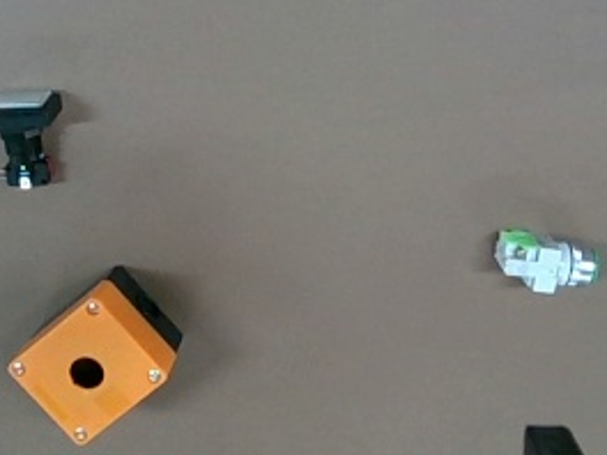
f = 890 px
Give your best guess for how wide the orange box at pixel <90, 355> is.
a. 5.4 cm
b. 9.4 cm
b

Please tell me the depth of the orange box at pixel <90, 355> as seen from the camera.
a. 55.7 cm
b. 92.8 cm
a

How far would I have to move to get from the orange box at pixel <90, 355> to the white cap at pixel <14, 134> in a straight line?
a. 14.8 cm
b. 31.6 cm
a

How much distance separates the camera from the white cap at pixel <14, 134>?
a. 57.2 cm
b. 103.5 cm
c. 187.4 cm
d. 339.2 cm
a

